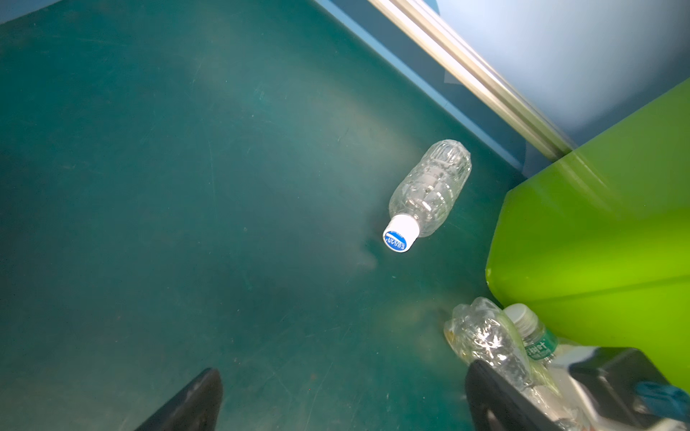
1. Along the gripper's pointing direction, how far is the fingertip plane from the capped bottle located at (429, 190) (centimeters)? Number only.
16.1
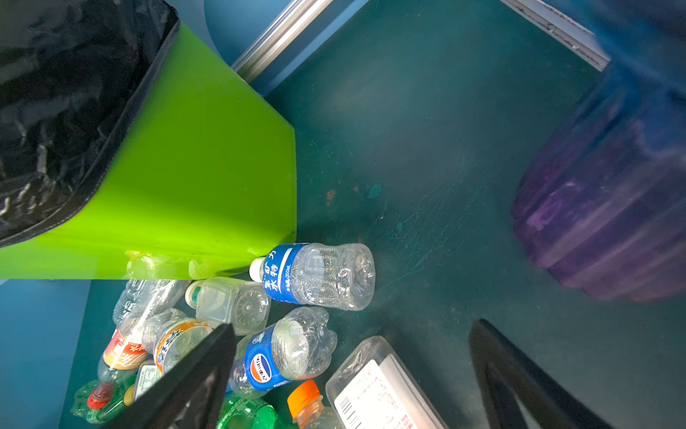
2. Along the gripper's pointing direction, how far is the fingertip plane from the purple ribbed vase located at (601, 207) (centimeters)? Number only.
2.2
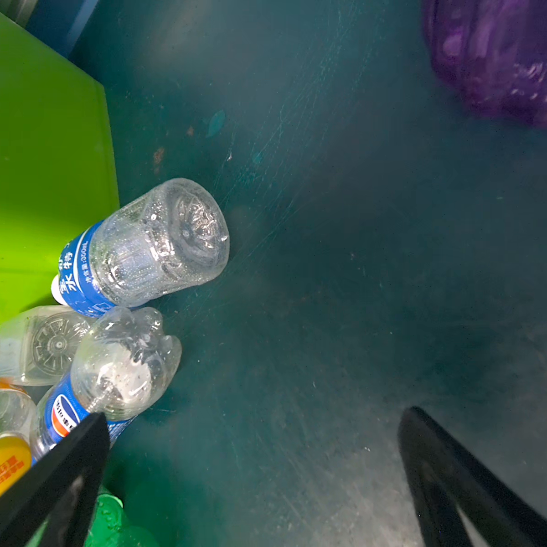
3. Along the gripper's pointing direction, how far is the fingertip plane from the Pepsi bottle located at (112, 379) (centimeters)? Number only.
7.1
